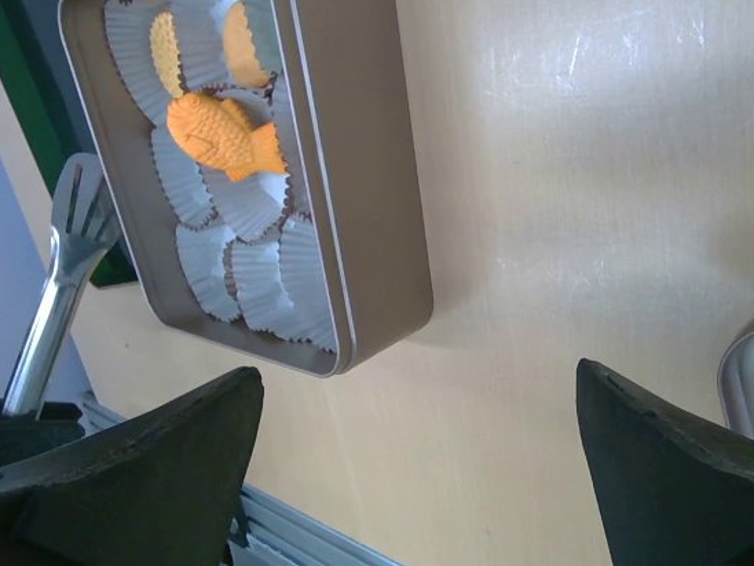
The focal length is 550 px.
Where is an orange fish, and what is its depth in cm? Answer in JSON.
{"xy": [215, 132], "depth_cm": 26.6}
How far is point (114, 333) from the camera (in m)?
0.572
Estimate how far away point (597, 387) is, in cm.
12.8
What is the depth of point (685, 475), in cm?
8.3
